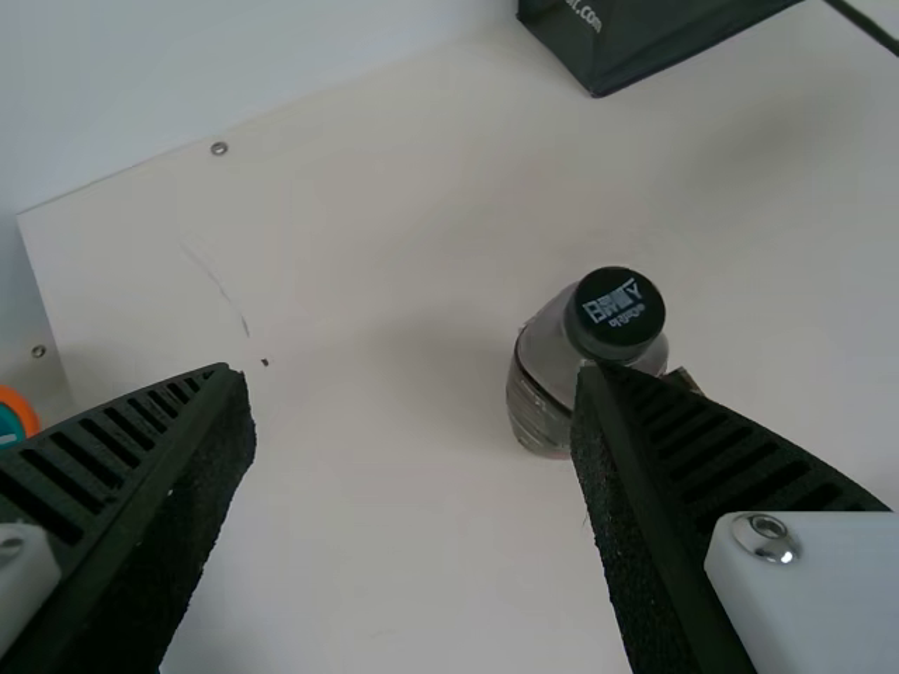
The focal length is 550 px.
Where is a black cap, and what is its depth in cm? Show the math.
Location: (615, 308)
Edge pixels: (579, 349), (648, 280)
Apparent size = √((648 − 579)² + (349 − 280)²) = 98 px
True size ≈ 4.2 cm
Distance from the camera = focal length × true size ÷ apparent size = 550 × 4.2 ÷ 98 = 23.6 cm
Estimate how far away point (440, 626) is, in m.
0.33
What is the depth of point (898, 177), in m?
0.46
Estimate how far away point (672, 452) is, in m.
0.09
